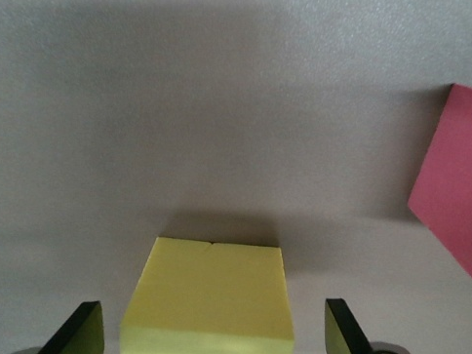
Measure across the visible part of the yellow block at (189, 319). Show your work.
Real size ≈ 6.1 cm
Opposite edges: (123, 319), (291, 319)
Apparent size = 291 − 123 = 168 px
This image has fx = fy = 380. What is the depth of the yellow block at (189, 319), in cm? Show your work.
Depth = focal length × real size / apparent size = 380 × 6.1 / 168 = 13.8 cm
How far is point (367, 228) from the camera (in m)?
0.182
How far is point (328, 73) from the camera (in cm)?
15.8
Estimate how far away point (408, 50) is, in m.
0.154
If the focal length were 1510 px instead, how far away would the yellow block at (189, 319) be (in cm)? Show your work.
Depth = focal length × real size / apparent size = 1510 × 6.1 / 168 = 54.8 cm
